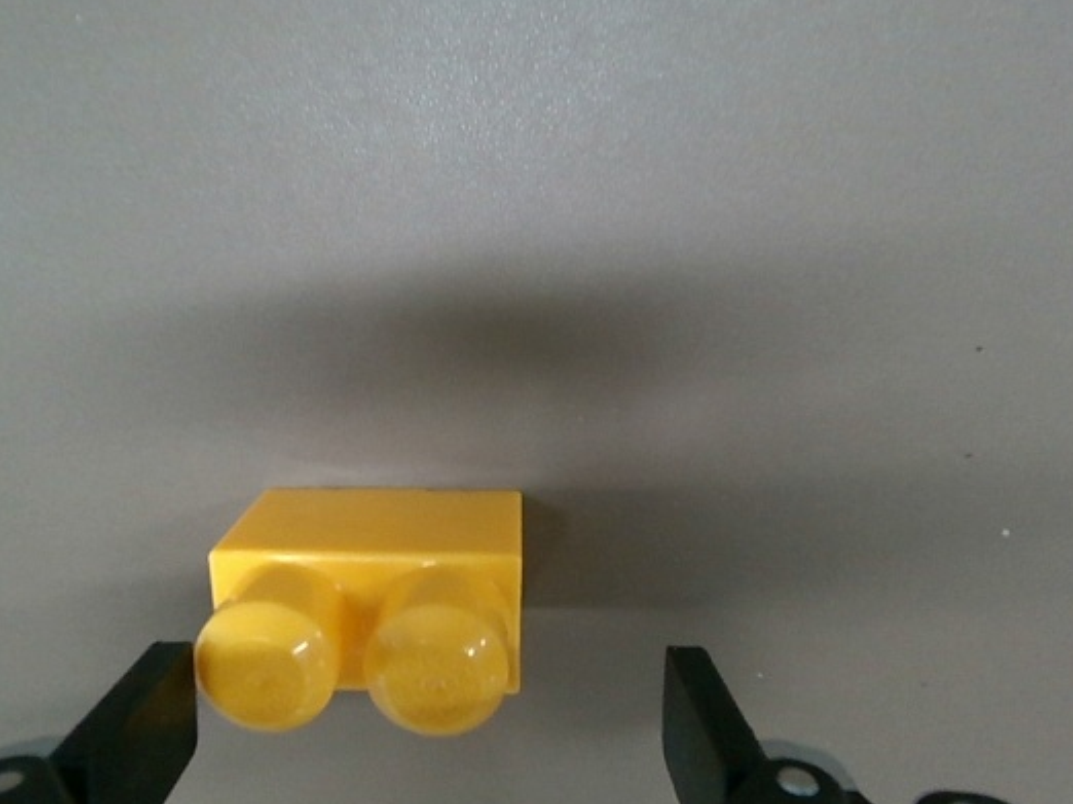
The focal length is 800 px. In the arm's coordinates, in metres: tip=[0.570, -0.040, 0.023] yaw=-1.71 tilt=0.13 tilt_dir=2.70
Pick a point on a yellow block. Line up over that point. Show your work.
Yellow block: pixel (383, 591)
Going straight down, the gripper lands at: (433, 663)
Error right in the picture ≈ -0.009 m
Error up in the picture ≈ 0.019 m
Picture right, in the arm's axes = (cos(yaw), sin(yaw)) = (cos(-1.71), sin(-1.71)) = (-0.139, -0.990)
Picture up, in the arm's axes = (-sin(yaw), cos(yaw)) = (0.990, -0.139)
Move = error right × picture right + error up × picture up = -0.009 × (-0.139, -0.990) + 0.019 × (0.990, -0.139) = (0.020, 0.006) m
New position = tip + move = (0.570, -0.040) + (0.020, 0.006) = (0.590, -0.034) m
Distance to move = √(0.020² + 0.006²) = 0.021 m
Lined up to begin with (within 0.02 m)? 0.021 ≥ 0.02, so no
